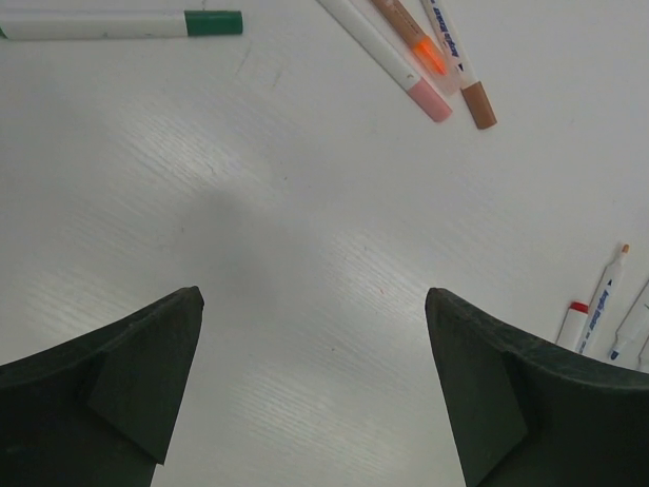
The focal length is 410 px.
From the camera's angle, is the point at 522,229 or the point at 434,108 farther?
the point at 522,229

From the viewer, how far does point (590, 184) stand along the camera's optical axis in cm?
30.7

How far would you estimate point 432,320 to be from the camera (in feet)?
0.464

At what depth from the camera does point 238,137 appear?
0.240 metres

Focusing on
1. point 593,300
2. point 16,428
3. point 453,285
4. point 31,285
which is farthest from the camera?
point 593,300

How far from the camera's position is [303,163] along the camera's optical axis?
251 millimetres

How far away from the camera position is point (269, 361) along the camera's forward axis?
25.7 centimetres

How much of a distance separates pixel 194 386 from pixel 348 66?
215 mm

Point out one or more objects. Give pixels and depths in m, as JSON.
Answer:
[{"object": "desk", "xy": [306, 223], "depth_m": 0.255}, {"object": "short green plastic cap", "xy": [213, 23], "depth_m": 0.225}]

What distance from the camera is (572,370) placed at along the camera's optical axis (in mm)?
72

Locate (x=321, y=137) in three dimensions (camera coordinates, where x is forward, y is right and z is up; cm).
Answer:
(25.3, -0.2, 6.4)

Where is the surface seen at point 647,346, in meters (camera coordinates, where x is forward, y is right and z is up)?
(0.335, 0.269, -0.086)

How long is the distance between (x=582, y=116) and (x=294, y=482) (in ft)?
1.077

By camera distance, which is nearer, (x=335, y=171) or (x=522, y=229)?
(x=335, y=171)

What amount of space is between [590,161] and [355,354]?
0.226 metres

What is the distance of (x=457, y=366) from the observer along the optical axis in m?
0.114

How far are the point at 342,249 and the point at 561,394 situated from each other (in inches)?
7.96

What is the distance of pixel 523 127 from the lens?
0.942 feet
